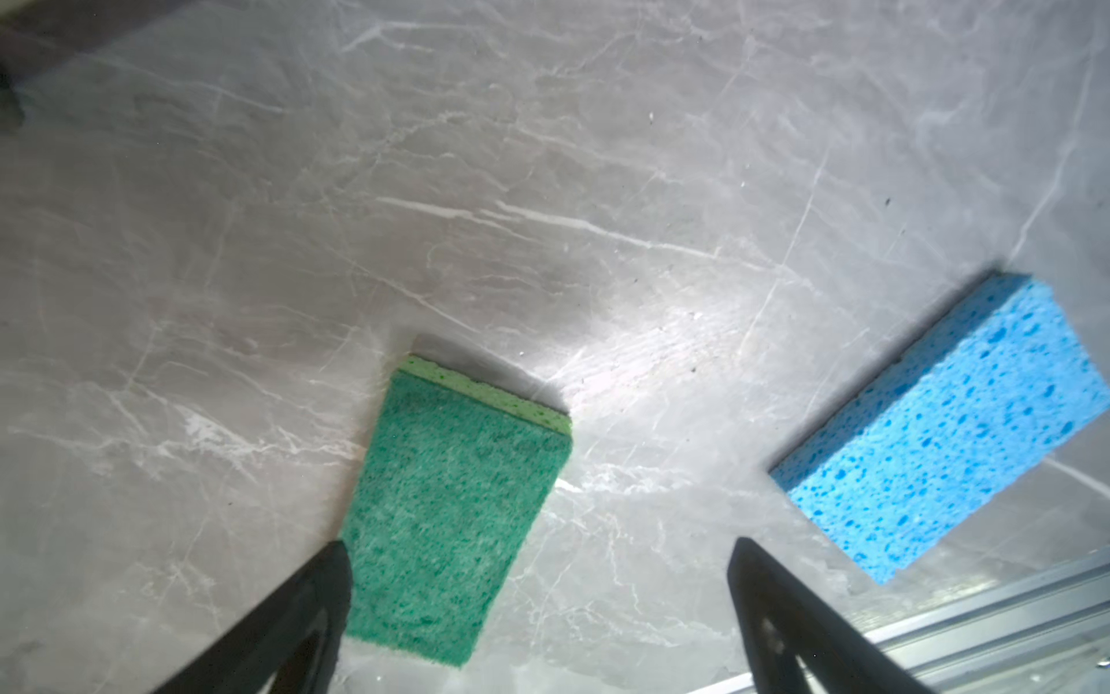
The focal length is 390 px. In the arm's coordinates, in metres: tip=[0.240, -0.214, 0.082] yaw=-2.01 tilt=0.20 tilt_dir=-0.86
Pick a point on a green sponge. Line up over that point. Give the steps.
Green sponge: pixel (468, 454)
Going straight down, the gripper lands at: (531, 446)
Gap right in the image ≈ -0.023 m
Gap up in the image ≈ -0.003 m
Image right, in the arm's axes = (cos(yaw), sin(yaw)) = (cos(-2.01), sin(-2.01)) = (-0.425, -0.905)
Image up, in the arm's axes = (-sin(yaw), cos(yaw)) = (0.905, -0.425)
Move = gap right × image right + gap up × image up = -0.023 × (-0.425, -0.905) + (-0.003) × (0.905, -0.425) = (0.007, 0.022) m
Target = tip + move = (0.240, -0.214) + (0.007, 0.022) = (0.247, -0.192) m
Distance to move = √(0.007² + 0.022²) = 0.023 m
Lined up to begin with (within 0.02 m)? 0.023 ≥ 0.02, so no
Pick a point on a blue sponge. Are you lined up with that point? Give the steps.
Blue sponge: pixel (996, 386)
Going straight down, the gripper lands at: (531, 446)
Gap right in the image ≈ 0.188 m
Gap up in the image ≈ 0.013 m
Image right, in the arm's axes = (cos(yaw), sin(yaw)) = (cos(-2.01), sin(-2.01)) = (-0.425, -0.905)
Image up, in the arm's axes = (-sin(yaw), cos(yaw)) = (0.905, -0.425)
Move = gap right × image right + gap up × image up = 0.188 × (-0.425, -0.905) + 0.013 × (0.905, -0.425) = (-0.068, -0.176) m
Target = tip + move = (0.240, -0.214) + (-0.068, -0.176) = (0.172, -0.390) m
Distance to move = √((-0.068)² + (-0.176)²) = 0.189 m
Lined up (within 0.02 m)? 0.189 ≥ 0.02, so no
